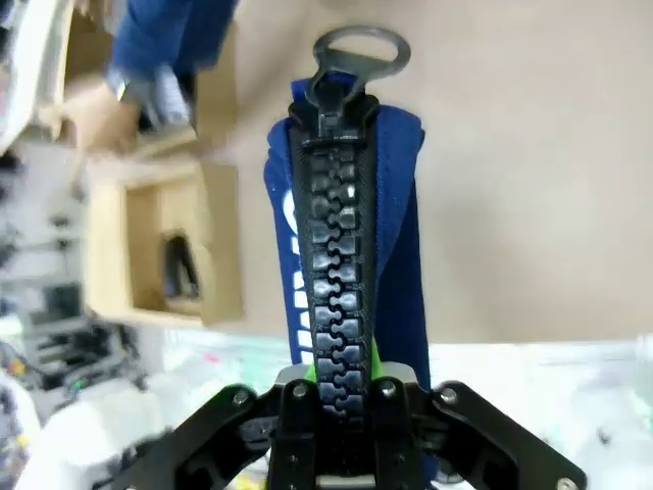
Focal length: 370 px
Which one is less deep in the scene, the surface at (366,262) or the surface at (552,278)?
surface at (366,262)
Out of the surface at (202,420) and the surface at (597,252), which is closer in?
surface at (202,420)
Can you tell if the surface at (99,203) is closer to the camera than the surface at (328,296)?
No.
